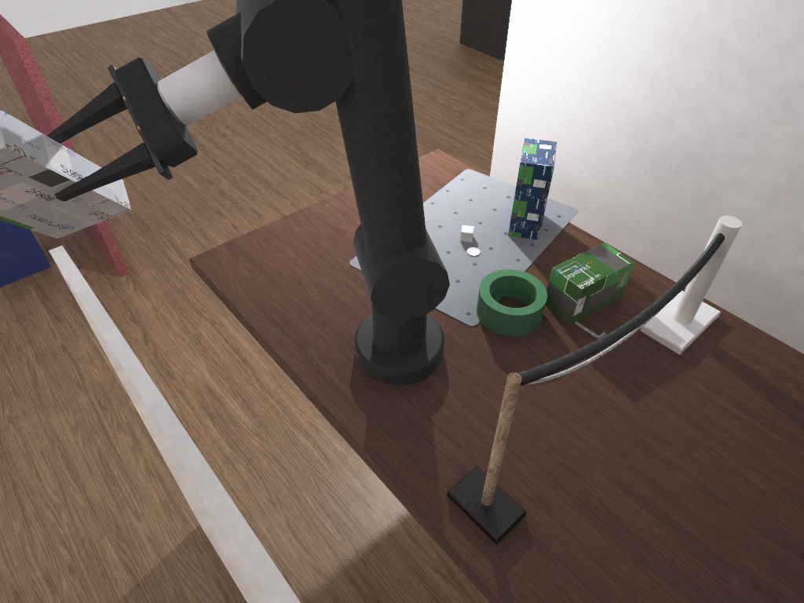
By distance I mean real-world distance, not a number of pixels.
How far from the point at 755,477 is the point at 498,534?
353 mm

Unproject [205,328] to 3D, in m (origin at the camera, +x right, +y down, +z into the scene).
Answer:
(-0.720, 0.099, 2.067)

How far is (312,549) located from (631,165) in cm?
122.7

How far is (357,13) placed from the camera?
0.492 metres

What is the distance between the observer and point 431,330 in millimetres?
864

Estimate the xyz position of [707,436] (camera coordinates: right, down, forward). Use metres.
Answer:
(0.417, 0.184, 0.772)

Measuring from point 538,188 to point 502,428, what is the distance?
1.858 feet

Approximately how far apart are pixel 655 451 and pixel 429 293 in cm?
37.2

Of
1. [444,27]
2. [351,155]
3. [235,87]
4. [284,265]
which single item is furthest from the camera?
[444,27]

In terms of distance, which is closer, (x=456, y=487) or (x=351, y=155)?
(x=351, y=155)

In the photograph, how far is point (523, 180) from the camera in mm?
1003

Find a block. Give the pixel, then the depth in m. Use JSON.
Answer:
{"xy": [467, 233], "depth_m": 1.062}

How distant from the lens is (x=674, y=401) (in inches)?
32.01

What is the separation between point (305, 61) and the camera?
1.683 feet

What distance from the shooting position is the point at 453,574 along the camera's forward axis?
1448 mm

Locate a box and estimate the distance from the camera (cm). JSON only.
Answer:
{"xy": [532, 188], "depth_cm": 100.8}

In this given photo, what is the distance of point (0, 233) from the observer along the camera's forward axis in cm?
211.5

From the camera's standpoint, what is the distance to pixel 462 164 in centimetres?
128.5

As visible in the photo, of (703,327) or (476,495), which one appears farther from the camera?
(703,327)
